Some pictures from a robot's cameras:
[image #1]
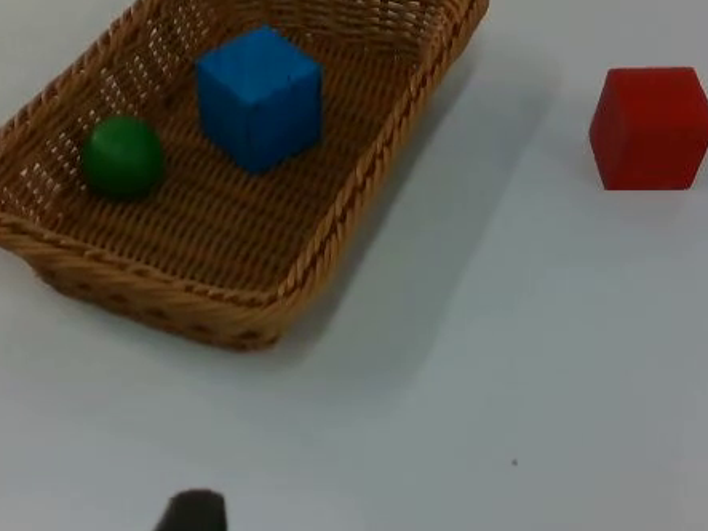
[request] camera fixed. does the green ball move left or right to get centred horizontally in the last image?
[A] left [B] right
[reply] B
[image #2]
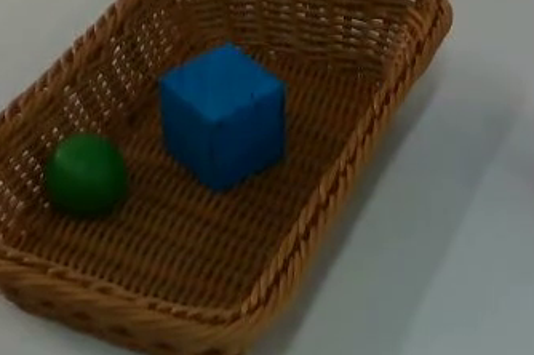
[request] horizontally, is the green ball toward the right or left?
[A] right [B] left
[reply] B
